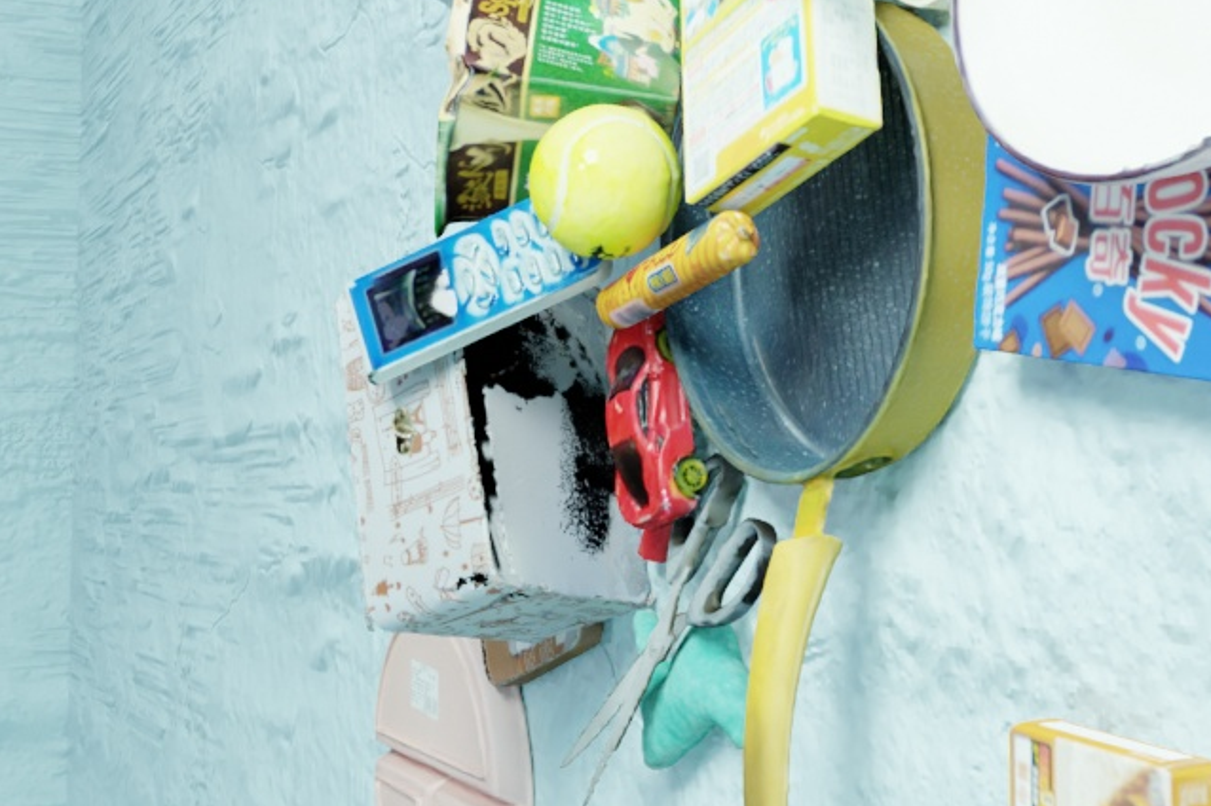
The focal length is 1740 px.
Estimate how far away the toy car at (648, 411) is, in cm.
79.4
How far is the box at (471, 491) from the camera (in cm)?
90.0
